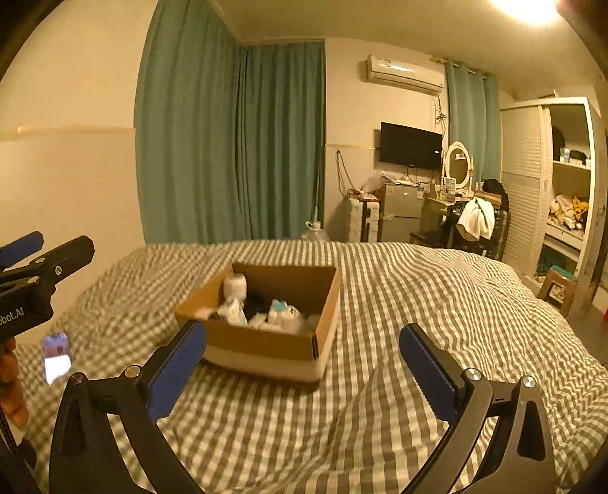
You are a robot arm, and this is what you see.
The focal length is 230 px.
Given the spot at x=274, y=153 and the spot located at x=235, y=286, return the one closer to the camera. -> spot located at x=235, y=286
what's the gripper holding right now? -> nothing, it's empty
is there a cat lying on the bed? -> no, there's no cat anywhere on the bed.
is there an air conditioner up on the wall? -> yes, there is
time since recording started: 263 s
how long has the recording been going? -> 263 s
